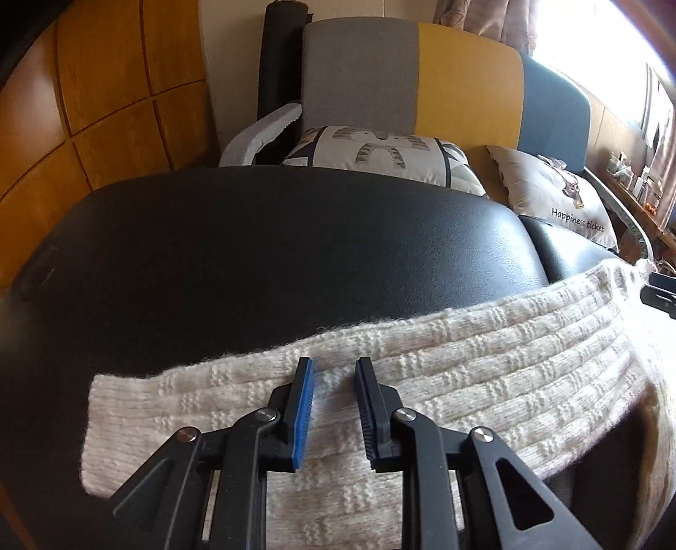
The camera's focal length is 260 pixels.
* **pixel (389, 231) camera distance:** 198 millimetres
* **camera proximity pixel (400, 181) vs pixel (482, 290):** Pixel (482, 290)
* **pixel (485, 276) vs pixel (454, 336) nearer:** Pixel (454, 336)
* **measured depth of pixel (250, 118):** 984 millimetres
